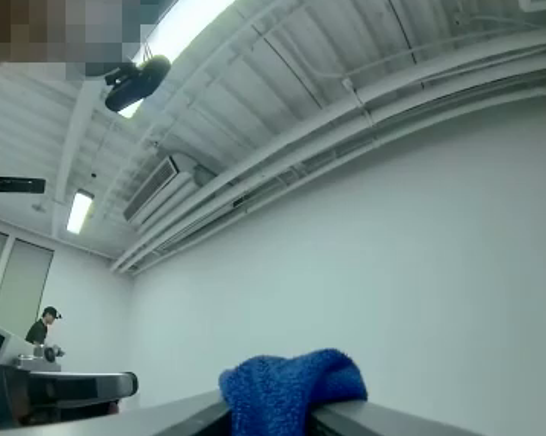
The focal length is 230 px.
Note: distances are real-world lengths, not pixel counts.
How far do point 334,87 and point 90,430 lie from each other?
5.628 ft

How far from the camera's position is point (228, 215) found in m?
2.14

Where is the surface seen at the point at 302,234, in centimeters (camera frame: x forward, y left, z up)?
(155.2, -20.1, -10.5)

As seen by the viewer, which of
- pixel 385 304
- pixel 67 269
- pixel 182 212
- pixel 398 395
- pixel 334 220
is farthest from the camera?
pixel 67 269

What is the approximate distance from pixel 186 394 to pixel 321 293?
5.161ft

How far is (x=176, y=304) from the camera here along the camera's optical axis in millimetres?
2256

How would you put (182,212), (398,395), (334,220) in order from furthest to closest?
(182,212) > (334,220) > (398,395)

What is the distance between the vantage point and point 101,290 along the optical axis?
2.97 m

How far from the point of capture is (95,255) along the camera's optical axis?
316.2 cm

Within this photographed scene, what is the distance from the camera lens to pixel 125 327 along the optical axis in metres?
2.95

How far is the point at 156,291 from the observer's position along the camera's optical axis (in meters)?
2.72

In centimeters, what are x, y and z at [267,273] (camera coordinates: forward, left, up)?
(159.1, 3.7, -39.1)

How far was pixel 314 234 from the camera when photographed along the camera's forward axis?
1487 millimetres

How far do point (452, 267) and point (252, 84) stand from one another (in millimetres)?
1512

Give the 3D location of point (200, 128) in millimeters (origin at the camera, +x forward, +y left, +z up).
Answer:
(1707, 533, 686)

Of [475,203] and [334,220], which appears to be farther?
[334,220]

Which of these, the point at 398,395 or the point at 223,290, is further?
the point at 223,290

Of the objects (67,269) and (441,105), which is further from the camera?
(67,269)

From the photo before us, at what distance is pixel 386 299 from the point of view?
102.0 cm

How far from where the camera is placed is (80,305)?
2637 millimetres

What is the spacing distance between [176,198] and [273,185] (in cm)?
86.5

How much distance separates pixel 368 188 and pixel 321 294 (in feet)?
2.33

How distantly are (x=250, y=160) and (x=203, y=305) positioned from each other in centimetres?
131.8
